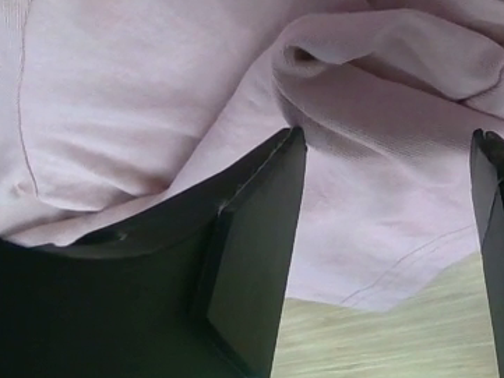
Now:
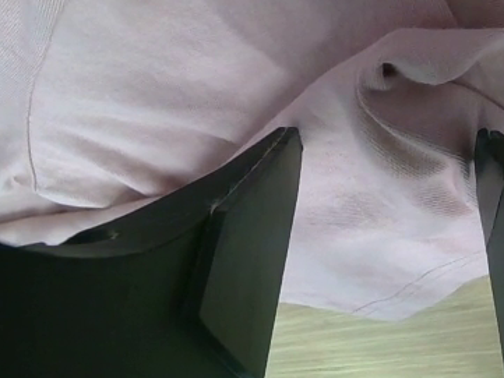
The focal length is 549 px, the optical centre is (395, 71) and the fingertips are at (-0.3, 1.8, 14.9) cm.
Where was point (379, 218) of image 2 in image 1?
[336, 202]
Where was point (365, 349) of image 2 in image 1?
[370, 345]
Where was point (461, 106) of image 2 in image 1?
[385, 86]
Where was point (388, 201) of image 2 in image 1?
[341, 184]
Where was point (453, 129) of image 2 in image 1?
[383, 108]
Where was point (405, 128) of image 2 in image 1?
[329, 109]
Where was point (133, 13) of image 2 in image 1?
[88, 20]
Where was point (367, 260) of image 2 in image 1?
[338, 247]
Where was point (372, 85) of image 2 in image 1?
[285, 68]
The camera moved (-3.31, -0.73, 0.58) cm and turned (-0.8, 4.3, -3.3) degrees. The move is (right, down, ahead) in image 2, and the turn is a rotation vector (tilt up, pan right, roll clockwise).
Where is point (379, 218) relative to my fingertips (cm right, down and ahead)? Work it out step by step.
In image 1: (336, 202)
Lens distortion: small
Without the rotation = (336, 202) rotated by (0.8, -4.3, 3.3) degrees = (287, 191)
Shift in x = 287 - 379 = -92 px
Pixels from centre = 287 - 395 = -108 px
Depth = (focal length * move right - pixels from centre * move ahead) / shift = (549 * (-3.31) - (-108) * 0.58) / (-92) = (-1817.19 - (-62.64)) / (-92) = -1754.55 / (-92) = 19.1 cm
Right of the camera = (x - centre x) * depth / focal length = (379 - 395) * 19.1 / 549 = -0.6 cm
Down from the camera = (y - centre y) * depth / focal length = (218 - 71) * 19.1 / 549 = 5.1 cm
Offset = (right, down, depth) - fingertips = (-0.6, 5.1, 19.1) - (-0.3, 1.8, 14.9) = (-0.3, 3.3, 4.2) cm
Between the fingers? no
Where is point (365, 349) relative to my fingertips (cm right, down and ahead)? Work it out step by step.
In image 1: (370, 345)
Lens distortion: small
Without the rotation = (370, 345) rotated by (0.8, -4.3, 3.3) degrees = (313, 334)
Shift in x = 313 - 365 = -52 px
Pixels from centre = 313 - 395 = -82 px
Depth = (focal length * move right - pixels from centre * move ahead) / shift = (549 * (-3.31) - (-82) * 0.58) / (-52) = (-1817.19 - (-47.56)) / (-52) = -1769.63 / (-52) = 34.0 cm
Right of the camera ≈ -1.9 cm
Down from the camera ≈ 17.4 cm
Offset = (right, down, depth) - fingertips = (-1.9, 17.4, 34.0) - (-0.3, 1.8, 14.9) = (-1.6, 15.6, 19.1) cm
Between the fingers? no
